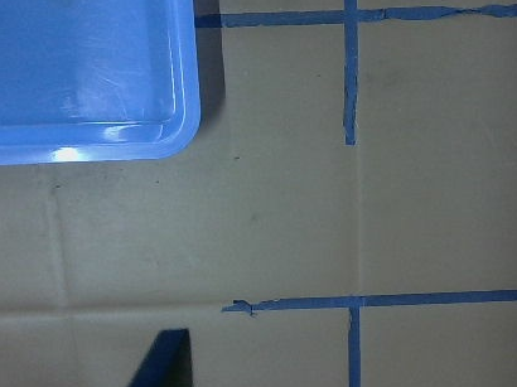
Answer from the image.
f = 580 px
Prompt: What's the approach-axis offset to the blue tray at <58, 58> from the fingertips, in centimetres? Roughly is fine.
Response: 30

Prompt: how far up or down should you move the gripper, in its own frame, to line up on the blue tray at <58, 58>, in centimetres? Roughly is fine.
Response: 9 up

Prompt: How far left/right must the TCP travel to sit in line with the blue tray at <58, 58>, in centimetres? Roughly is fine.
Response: 22 left

